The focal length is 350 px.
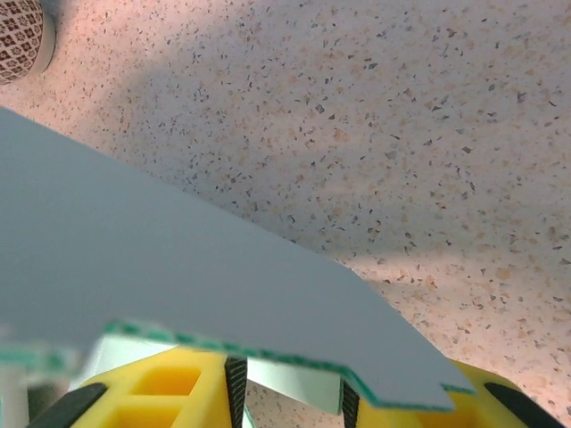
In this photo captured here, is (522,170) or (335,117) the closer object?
(522,170)

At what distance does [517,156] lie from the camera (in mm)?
118

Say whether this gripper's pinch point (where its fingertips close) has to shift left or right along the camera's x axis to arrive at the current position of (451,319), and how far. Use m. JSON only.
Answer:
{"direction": "right", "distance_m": 0.059}

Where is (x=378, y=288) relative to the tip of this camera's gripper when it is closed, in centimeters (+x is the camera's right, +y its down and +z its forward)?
(3.6, -0.6, 4.9)

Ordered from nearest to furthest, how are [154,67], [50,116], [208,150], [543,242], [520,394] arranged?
[520,394], [543,242], [208,150], [154,67], [50,116]

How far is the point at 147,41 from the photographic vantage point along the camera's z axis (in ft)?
0.746

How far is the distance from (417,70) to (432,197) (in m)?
0.050

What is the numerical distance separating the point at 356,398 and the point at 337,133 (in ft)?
0.363

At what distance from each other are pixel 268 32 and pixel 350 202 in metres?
0.098

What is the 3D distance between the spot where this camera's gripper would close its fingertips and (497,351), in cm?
7.7

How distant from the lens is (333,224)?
0.153m

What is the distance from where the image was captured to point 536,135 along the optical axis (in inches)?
4.52

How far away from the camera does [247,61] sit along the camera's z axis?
182 mm

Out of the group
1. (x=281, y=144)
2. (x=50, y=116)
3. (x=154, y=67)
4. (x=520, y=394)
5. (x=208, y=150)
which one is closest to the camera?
(x=520, y=394)

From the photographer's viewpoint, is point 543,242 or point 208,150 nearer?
point 543,242

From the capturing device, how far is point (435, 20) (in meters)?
0.133

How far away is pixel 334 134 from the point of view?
15.4 cm

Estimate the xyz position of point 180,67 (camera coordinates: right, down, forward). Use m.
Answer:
(-0.064, -0.091, 0.210)

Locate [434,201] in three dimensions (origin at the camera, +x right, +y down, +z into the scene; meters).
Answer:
(0.056, -0.006, 0.131)

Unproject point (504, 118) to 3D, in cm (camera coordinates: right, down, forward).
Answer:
(7.6, -3.5, 12.0)

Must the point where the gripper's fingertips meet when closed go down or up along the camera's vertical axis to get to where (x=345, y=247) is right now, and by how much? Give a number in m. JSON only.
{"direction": "up", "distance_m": 0.022}

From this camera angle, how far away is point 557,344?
110 millimetres

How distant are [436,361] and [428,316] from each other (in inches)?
2.62

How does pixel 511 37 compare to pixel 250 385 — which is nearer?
pixel 511 37

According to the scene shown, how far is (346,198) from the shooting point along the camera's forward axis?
0.494 feet

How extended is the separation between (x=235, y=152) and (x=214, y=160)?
0.015 m

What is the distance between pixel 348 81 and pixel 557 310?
0.115 metres
